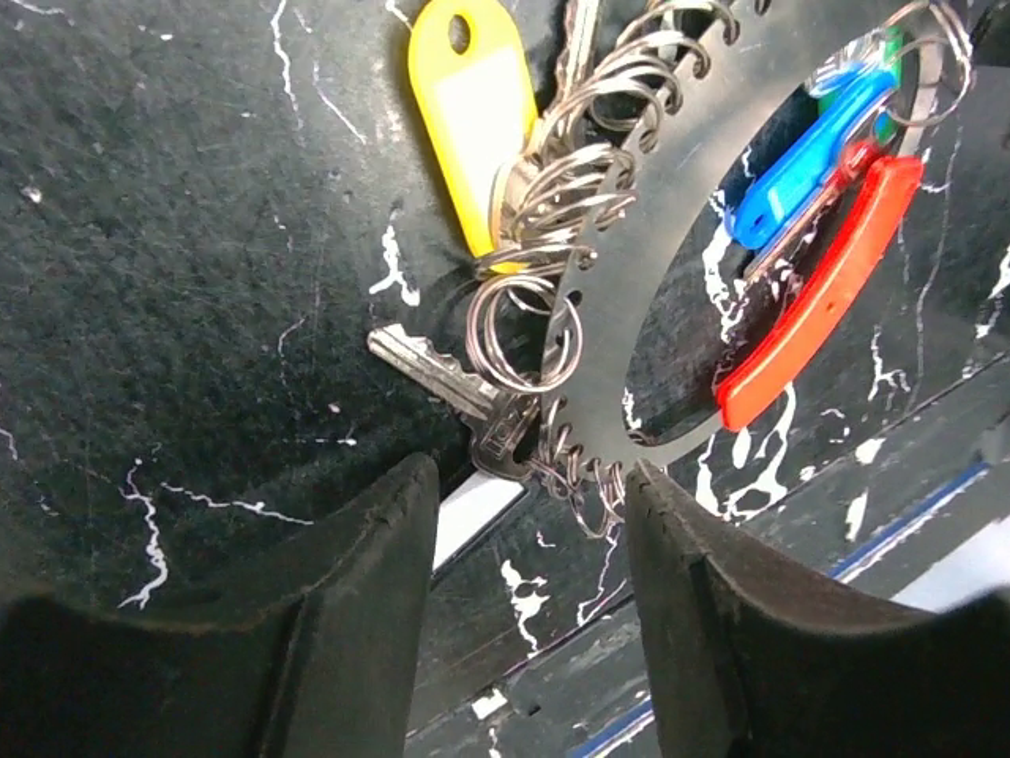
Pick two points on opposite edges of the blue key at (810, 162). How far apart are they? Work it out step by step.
Physical size: about 4.9 cm
Opposite edges: (738, 241), (892, 73)
Apparent size = sqrt((892 - 738)^2 + (241 - 73)^2) = 228 px
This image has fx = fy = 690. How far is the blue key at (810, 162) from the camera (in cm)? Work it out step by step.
Distance = focal length * physical size / apparent size = 690 * 4.9 / 228 = 14.8 cm
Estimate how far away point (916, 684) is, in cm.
4.1
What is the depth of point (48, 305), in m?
0.100
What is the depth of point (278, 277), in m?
0.115
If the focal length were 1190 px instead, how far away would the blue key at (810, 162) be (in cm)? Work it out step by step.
Distance = focal length * physical size / apparent size = 1190 * 4.9 / 228 = 25.6 cm
